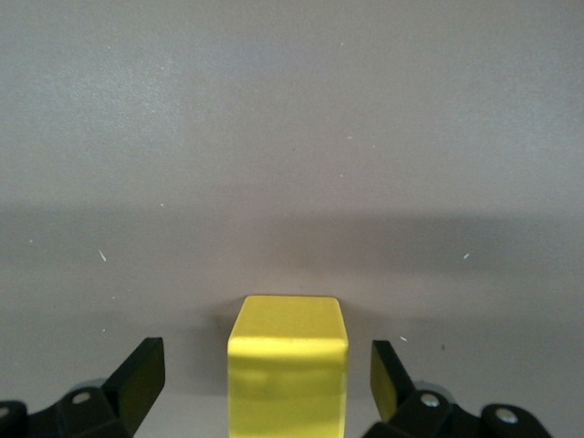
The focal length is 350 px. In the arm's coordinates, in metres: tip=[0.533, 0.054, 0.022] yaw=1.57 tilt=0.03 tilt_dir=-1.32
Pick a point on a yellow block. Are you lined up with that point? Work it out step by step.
Yellow block: pixel (288, 342)
Spot straight below the gripper: (270, 349)
Offset right in the picture: about 0.009 m
Offset up in the picture: about 0.012 m
Picture right, in the arm's axes = (cos(yaw), sin(yaw)) = (cos(1.57), sin(1.57)) = (0.001, 1.000)
Picture up, in the arm's axes = (-sin(yaw), cos(yaw)) = (-1.000, 0.001)
Move = offset right * picture right + offset up * picture up = 0.009 * (0.001, 1.000) + 0.012 * (-1.000, 0.001) = (-0.012, 0.009) m
Target = tip + move = (0.533, 0.054) + (-0.012, 0.009) = (0.521, 0.063) m
Distance to move = sqrt((-0.012)^2 + 0.009^2) = 0.015 m
Lined up (within 0.02 m)? 0.015 < 0.02, so yes
